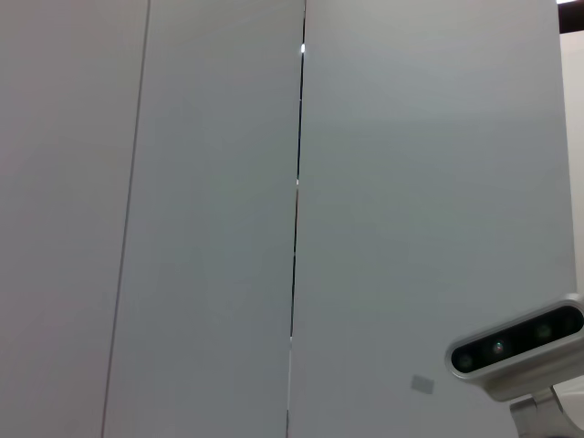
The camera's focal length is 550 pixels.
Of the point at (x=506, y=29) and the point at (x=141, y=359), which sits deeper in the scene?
Comparing the point at (x=141, y=359) and the point at (x=506, y=29), the more distant object is the point at (x=506, y=29).
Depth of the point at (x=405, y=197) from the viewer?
The depth at the point at (x=405, y=197) is 0.848 meters.
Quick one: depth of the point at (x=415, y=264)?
The depth of the point at (x=415, y=264) is 0.826 meters.
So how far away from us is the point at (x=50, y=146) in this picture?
From the look of it, the point at (x=50, y=146) is 0.453 meters from the camera.
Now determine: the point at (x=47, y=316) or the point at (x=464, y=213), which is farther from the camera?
Between the point at (x=47, y=316) and the point at (x=464, y=213), the more distant from the lens is the point at (x=464, y=213).
